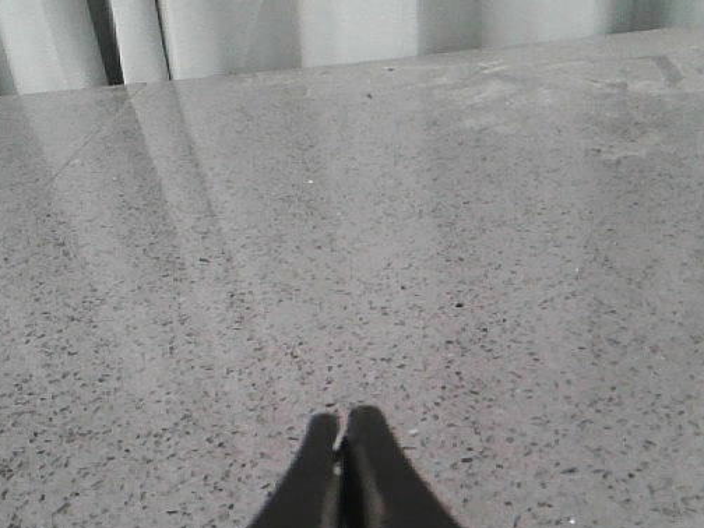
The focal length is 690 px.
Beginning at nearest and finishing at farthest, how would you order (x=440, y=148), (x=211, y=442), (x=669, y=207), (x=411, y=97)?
(x=211, y=442) → (x=669, y=207) → (x=440, y=148) → (x=411, y=97)

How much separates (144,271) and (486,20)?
1.473 feet

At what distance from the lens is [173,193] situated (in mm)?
404

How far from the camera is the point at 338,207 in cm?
36.6

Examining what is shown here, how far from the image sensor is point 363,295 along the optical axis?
11.27 inches

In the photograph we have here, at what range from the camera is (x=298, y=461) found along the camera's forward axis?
0.307ft

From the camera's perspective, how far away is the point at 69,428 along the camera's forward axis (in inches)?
9.12

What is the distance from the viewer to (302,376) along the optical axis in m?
0.24

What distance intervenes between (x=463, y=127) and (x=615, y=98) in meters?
0.11

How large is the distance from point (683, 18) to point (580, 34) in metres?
0.10

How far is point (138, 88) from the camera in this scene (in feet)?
2.04

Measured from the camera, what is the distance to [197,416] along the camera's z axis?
9.06 inches

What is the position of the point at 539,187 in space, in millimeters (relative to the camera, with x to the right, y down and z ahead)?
(98, -40, 363)

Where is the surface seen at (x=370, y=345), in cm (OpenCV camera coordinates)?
(0.7, 3.1, 25.6)

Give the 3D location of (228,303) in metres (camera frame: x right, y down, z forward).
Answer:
(-0.052, 0.017, 0.291)

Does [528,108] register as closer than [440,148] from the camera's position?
No

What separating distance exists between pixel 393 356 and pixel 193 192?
0.20 m

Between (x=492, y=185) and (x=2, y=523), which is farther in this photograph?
(x=492, y=185)

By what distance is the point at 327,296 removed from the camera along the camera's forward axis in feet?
0.94

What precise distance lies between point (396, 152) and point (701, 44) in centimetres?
31.6

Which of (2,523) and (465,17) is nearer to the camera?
(2,523)

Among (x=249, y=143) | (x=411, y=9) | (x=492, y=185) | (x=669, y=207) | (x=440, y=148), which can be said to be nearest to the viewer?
(x=669, y=207)

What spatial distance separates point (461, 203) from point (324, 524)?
11.40 inches
